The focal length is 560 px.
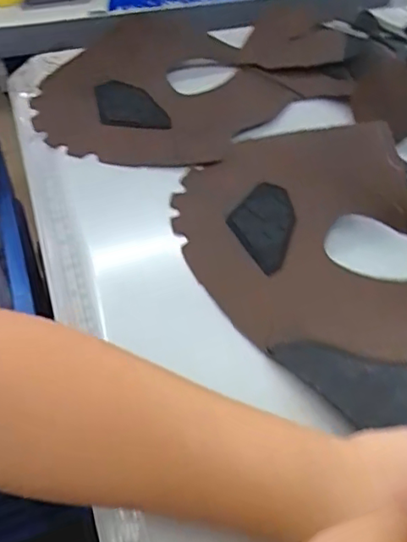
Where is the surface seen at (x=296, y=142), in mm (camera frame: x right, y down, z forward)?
(84, -116, 494)

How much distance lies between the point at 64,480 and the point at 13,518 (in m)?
0.39

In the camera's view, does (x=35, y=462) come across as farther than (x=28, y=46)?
No

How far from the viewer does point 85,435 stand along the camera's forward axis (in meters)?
0.28

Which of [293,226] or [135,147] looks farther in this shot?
[135,147]

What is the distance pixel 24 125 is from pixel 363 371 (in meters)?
0.37

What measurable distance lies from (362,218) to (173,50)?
0.28 metres

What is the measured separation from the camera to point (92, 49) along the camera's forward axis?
575mm

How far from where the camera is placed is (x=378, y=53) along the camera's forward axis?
0.53 meters

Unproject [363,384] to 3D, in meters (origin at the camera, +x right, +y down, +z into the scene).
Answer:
(0.108, 0.075, 0.381)

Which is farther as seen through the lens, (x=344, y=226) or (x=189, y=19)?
(x=189, y=19)

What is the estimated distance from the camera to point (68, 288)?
0.45 meters

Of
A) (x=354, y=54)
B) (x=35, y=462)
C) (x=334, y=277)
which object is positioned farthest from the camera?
(x=354, y=54)

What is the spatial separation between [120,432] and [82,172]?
0.28 metres

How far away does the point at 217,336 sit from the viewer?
414 mm

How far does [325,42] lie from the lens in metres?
0.57

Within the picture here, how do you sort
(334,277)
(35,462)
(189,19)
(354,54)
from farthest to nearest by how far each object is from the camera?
(189,19)
(354,54)
(334,277)
(35,462)

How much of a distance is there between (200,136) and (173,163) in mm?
42

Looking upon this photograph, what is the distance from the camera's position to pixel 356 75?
542mm

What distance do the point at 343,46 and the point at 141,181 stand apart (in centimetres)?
26.2

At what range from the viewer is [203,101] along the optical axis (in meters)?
0.55

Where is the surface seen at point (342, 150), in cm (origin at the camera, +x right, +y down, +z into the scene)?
(11.8, -10.3, 46.5)

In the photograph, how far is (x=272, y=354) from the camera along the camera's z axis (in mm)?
403
